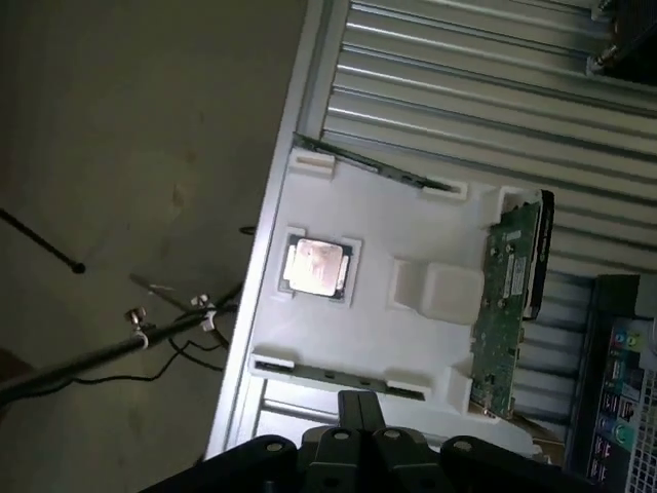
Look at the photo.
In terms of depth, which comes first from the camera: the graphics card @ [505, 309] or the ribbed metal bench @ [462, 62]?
The graphics card is closer to the camera.
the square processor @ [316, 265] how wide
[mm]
About 53 millimetres, judging by the image.
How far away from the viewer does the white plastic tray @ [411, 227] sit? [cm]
It's roughly 34.3 centimetres from the lens.
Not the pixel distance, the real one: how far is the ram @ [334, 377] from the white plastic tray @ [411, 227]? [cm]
Roughly 13.9 centimetres in a straight line.
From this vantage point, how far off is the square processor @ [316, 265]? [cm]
Roughly 32.8 centimetres from the viewpoint.
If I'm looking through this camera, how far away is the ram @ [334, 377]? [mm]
The ram @ [334, 377] sits about 325 millimetres away.
